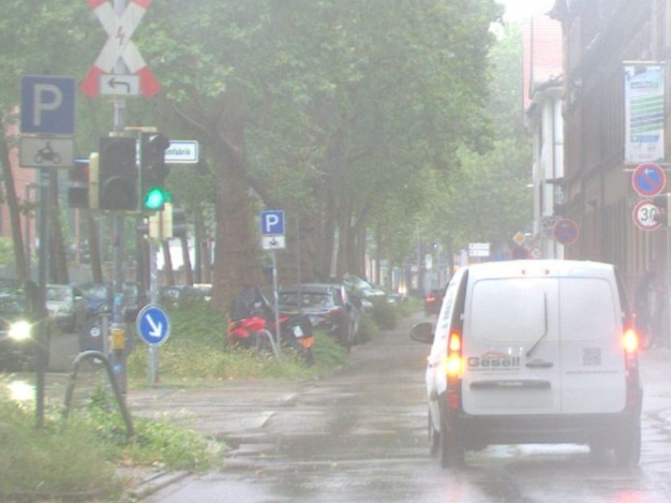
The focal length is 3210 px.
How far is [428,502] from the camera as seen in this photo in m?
22.3

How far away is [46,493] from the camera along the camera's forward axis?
21.1m

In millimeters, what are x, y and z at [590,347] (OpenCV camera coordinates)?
(2157, 806, 27089)

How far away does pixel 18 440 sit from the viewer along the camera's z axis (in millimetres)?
22218

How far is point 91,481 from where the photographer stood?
21.4 m

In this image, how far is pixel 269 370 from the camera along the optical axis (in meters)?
56.4

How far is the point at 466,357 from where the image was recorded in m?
27.7

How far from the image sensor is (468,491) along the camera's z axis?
23.7 metres

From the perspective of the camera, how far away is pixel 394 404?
2715 cm

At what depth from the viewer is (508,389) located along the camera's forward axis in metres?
26.9

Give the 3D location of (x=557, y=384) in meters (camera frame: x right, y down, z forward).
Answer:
(1.87, 1.12, 27.09)
